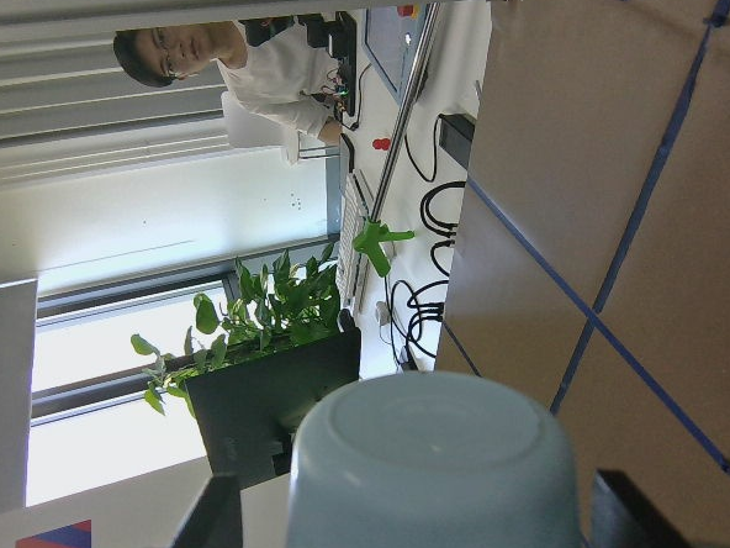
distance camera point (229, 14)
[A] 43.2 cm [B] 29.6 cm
[A]
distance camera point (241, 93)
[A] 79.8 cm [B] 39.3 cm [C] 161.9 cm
[C]
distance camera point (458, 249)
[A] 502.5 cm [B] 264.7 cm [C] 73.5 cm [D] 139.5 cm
[C]
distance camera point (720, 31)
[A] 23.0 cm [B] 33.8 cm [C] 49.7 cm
[B]
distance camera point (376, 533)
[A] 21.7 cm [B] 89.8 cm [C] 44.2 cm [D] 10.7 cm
[D]
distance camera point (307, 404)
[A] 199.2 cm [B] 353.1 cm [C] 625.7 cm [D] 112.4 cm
[D]
